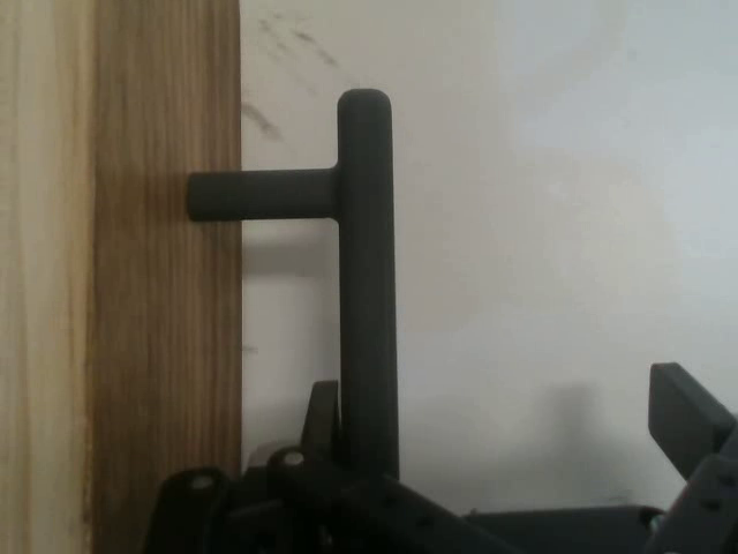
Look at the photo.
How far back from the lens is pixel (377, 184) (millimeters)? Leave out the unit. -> 167
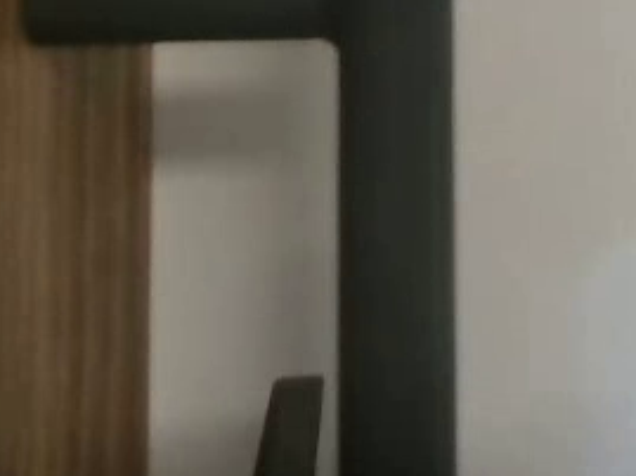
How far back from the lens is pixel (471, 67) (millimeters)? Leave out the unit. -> 246
